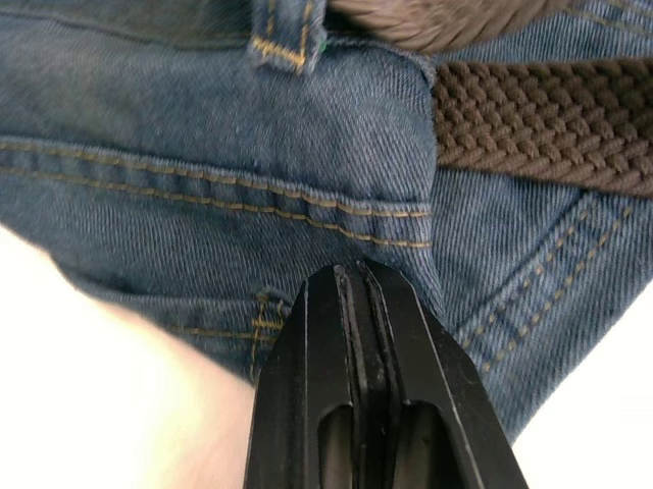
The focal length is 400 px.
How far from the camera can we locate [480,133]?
99 millimetres

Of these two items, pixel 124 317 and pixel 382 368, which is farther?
pixel 124 317

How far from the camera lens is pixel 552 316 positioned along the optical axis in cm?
9.1

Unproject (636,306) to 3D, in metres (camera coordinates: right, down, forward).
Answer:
(0.071, 0.015, 0.089)

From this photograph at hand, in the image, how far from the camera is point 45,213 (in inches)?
4.24

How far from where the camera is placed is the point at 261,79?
8.9cm

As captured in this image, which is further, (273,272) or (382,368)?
(273,272)

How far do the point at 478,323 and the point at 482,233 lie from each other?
0.070 feet

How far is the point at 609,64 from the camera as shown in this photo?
9.8 centimetres

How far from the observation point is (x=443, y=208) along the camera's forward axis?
100 millimetres

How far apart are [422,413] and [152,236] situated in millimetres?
80

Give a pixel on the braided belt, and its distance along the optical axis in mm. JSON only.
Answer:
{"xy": [550, 127], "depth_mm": 98}

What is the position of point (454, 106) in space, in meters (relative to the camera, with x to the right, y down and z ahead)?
(0.033, -0.034, 0.102)

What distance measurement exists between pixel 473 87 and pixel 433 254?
4.5cm

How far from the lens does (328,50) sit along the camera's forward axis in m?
0.087

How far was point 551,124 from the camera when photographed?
0.320 ft

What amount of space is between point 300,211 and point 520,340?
0.059 meters
